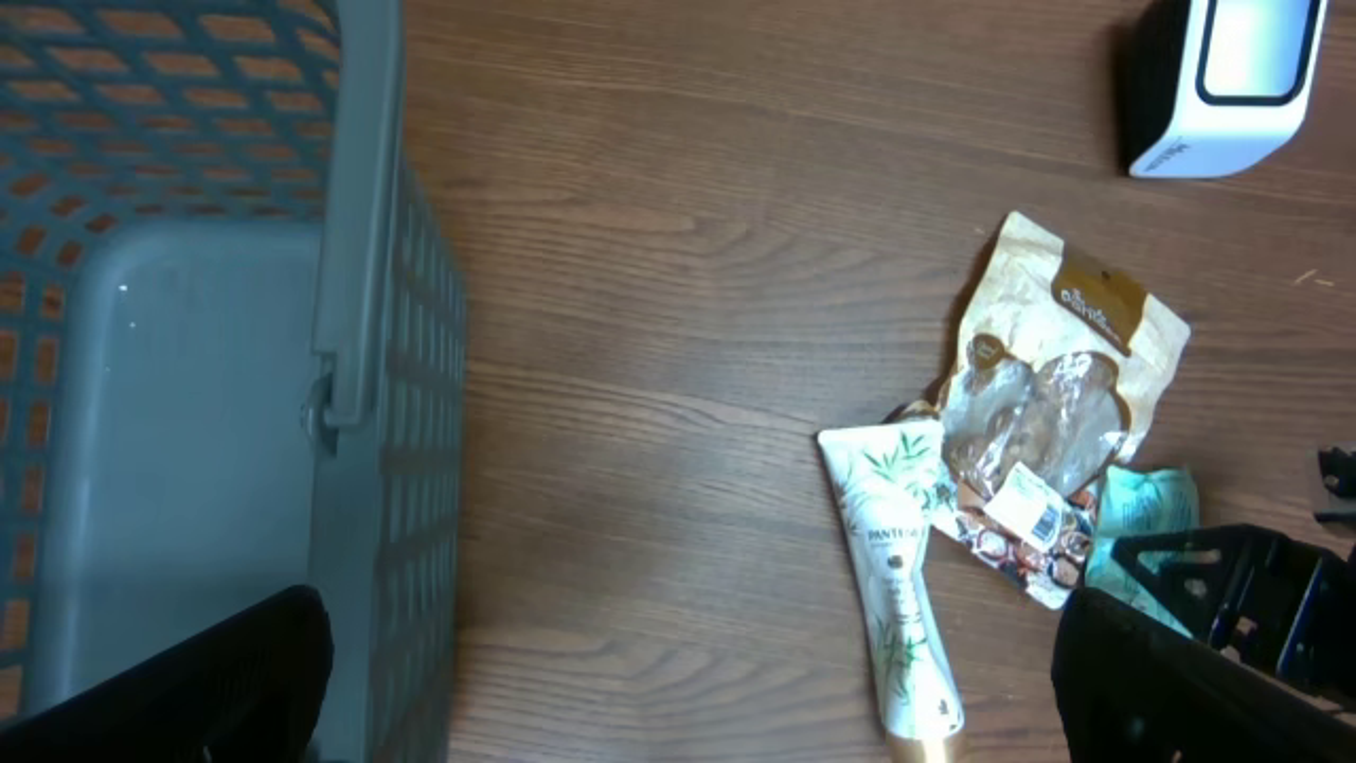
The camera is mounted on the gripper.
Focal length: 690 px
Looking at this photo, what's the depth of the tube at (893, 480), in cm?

44 centimeters.

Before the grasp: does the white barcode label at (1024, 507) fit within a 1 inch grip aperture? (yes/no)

No.

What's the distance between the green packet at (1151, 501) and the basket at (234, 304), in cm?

60 centimeters.

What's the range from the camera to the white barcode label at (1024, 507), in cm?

44 centimeters.

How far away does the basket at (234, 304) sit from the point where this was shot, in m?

0.42 meters.

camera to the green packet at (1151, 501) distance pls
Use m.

0.45 meters.

